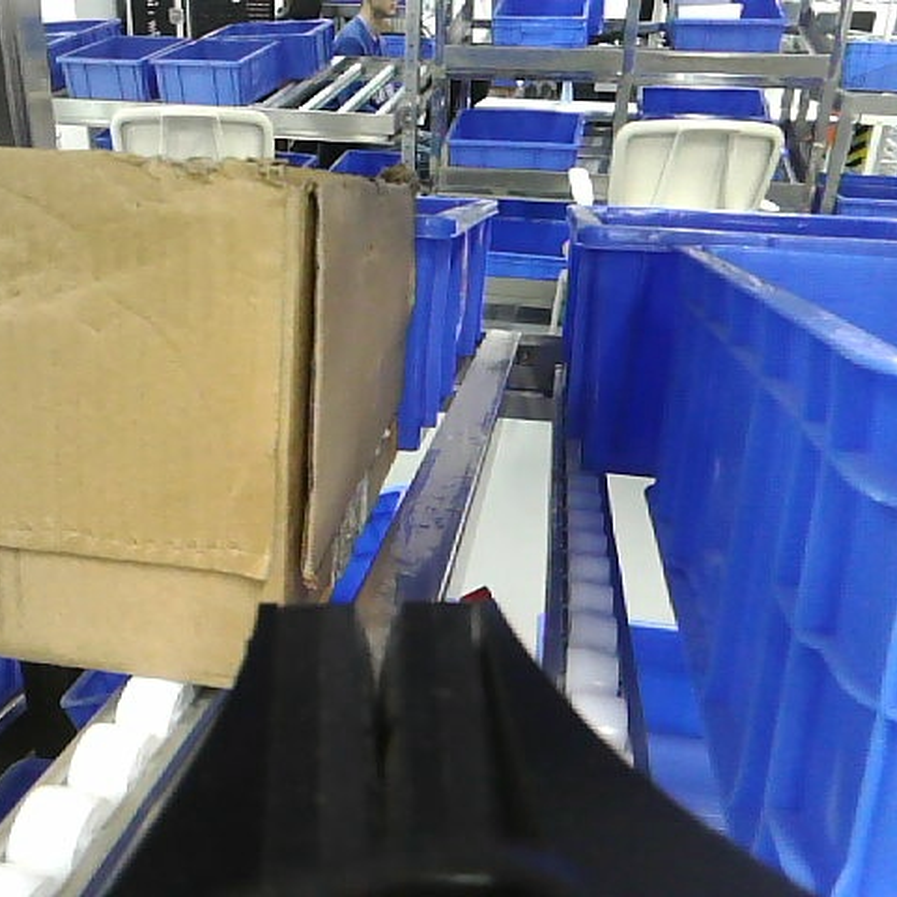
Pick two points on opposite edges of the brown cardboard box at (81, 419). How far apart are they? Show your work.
Actual size: about 19.8 cm
Opposite edges: (67, 663), (98, 154)
Apparent size = sqrt((98 - 67)^2 + (663 - 154)^2) = 510 px
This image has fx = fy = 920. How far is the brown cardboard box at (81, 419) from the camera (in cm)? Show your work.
Distance from the camera = focal length * actual size / apparent size = 920 * 19.8 / 510 = 35.7 cm
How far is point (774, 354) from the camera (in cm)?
31.0
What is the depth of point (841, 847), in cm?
22.5
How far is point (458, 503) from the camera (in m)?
0.530
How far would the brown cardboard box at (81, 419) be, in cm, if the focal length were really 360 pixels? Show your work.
Distance from the camera = focal length * actual size / apparent size = 360 * 19.8 / 510 = 14.0 cm
